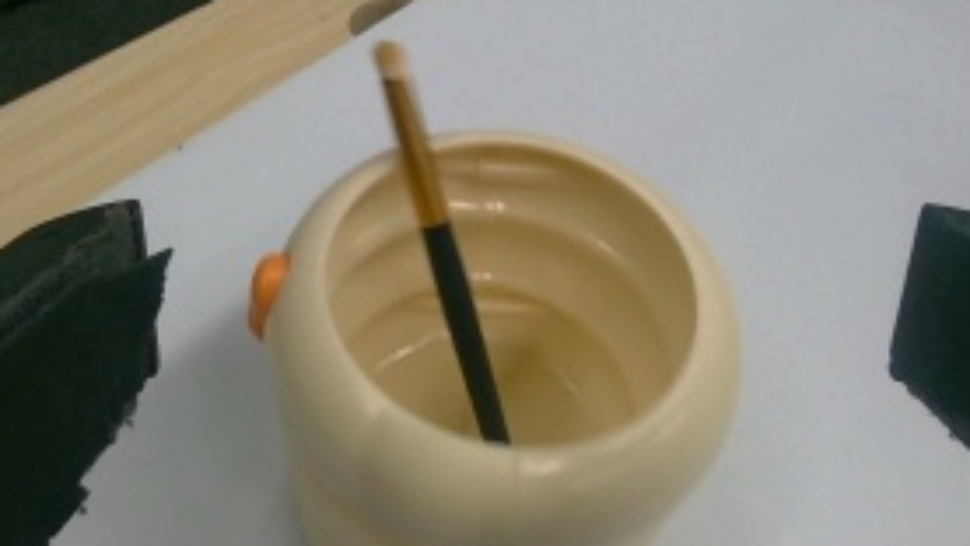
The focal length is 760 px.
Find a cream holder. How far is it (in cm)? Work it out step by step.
Pixel: (442, 516)
Opposite edges: (274, 365), (737, 365)
Size in pixels = 737 - 274 = 463 px
Actual size ≈ 9.4 cm
Distance from the camera = focal length * actual size / size in pixels = 760 * 9.4 / 463 = 15.4 cm
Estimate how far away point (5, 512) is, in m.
0.061
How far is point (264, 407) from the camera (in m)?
0.241
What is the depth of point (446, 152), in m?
0.193
